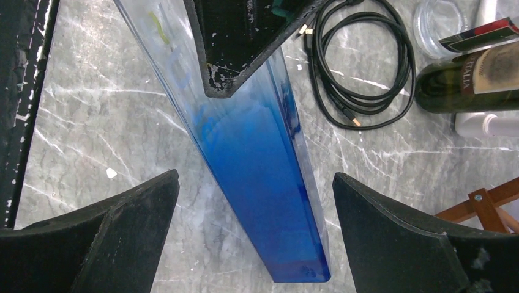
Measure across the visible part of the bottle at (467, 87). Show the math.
Actual size: about 7.0 cm
Edge pixels: (466, 54), (469, 111)
Size in pixels = sqrt((469 - 466)^2 + (111 - 54)^2) = 57 px
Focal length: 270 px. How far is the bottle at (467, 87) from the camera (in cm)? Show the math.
Depth = focal length * actual size / size in pixels = 270 * 7.0 / 57 = 33.2 cm
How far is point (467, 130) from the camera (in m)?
0.389
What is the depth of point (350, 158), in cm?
35.9
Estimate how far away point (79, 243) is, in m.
0.072
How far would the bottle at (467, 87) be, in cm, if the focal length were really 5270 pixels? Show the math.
Depth = focal length * actual size / size in pixels = 5270 * 7.0 / 57 = 647.2 cm
